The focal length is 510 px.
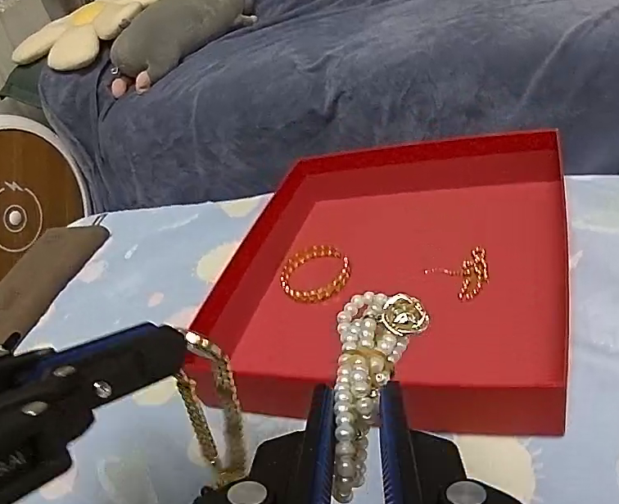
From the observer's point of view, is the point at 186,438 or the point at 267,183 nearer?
the point at 186,438

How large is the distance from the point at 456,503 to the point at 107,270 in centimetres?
54.1

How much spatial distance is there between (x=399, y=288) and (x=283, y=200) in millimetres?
143

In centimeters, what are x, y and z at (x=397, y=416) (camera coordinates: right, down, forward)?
(1.8, 3.5, 10.2)

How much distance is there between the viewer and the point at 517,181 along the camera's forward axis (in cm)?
39.8

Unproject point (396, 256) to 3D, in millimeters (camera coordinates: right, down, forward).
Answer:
(68, 3, 391)

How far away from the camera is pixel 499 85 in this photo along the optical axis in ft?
2.43

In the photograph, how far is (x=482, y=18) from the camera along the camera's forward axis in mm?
761

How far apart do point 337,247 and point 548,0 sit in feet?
2.17

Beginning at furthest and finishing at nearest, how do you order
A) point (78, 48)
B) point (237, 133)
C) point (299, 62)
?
1. point (78, 48)
2. point (237, 133)
3. point (299, 62)

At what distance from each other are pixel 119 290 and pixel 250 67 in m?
0.65

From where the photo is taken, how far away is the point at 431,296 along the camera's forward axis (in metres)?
0.34

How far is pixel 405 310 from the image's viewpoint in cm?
15.1

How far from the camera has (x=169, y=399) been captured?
0.36m

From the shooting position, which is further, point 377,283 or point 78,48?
point 78,48

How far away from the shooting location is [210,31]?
4.053ft

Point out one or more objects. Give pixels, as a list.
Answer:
- pearl bracelet [360, 390]

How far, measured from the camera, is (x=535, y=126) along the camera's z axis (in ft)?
2.42
